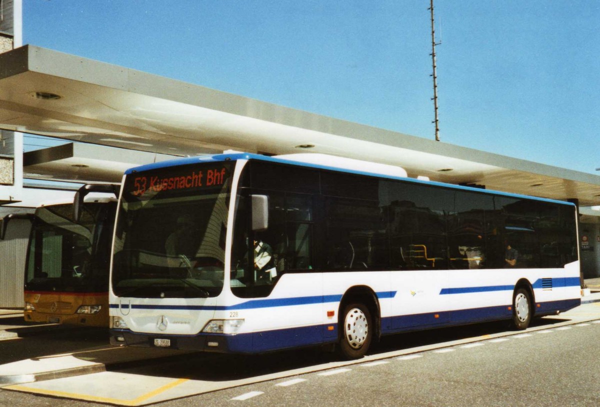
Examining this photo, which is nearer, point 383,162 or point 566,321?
point 566,321

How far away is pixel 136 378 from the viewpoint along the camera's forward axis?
9203 mm

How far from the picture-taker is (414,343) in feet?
42.9

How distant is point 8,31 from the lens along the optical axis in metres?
21.0

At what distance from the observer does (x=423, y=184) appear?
41.7ft

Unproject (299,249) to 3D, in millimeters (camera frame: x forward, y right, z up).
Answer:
(9711, -11, -672)

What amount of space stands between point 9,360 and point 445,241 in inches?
313

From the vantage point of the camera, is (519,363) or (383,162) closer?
(519,363)

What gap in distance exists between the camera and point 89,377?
9.17m

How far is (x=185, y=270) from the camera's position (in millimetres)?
8914

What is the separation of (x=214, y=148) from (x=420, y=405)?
478 inches

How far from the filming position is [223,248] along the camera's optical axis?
862cm

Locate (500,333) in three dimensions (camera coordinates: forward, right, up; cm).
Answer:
(1474, 440, -285)

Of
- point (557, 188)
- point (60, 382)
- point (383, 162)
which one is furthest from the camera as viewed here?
point (557, 188)

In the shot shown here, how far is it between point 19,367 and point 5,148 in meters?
12.4

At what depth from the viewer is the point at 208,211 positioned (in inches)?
352

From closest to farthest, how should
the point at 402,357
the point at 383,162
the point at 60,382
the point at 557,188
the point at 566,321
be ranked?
the point at 60,382 → the point at 402,357 → the point at 566,321 → the point at 383,162 → the point at 557,188

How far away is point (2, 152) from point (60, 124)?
6287mm

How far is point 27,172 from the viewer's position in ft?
70.8

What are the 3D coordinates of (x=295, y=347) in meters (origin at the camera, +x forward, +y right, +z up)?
(9.52, -0.06, -2.05)

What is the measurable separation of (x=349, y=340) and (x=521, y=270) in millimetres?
6622

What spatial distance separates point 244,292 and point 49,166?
13.5 meters
